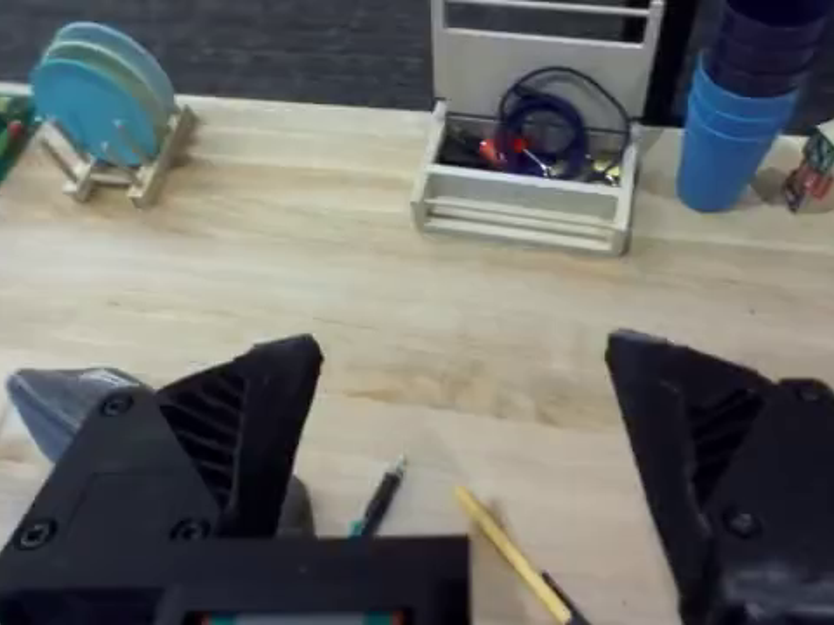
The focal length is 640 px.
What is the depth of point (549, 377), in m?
0.50
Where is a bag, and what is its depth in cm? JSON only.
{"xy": [70, 400], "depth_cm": 41.6}
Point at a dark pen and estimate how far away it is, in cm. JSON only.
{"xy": [379, 500], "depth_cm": 45.1}
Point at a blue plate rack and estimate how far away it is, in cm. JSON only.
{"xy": [103, 96], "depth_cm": 56.7}
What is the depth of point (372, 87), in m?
1.96
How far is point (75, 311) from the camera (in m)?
0.56
